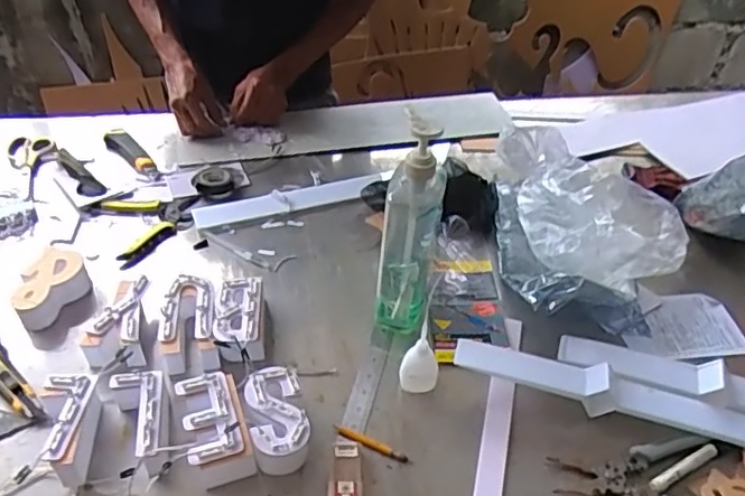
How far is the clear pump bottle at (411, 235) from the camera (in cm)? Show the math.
Opposite edges: (425, 120), (394, 334)
Actual size ≈ 25.5 cm
Size in the image = √((425 - 394)² + (334 - 120)²) = 216 px
Focal length ≈ 650 px
Distance = focal length × actual size / size in the image = 650 × 25.5 / 216 = 76.7 cm
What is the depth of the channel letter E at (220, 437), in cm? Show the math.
Opposite edges: (199, 376), (228, 484)
Actual size ≈ 12.3 cm
Size in the image = √((228 - 199)² + (484 - 376)²) = 112 px
Distance = focal length × actual size / size in the image = 650 × 12.3 / 112 = 71.4 cm
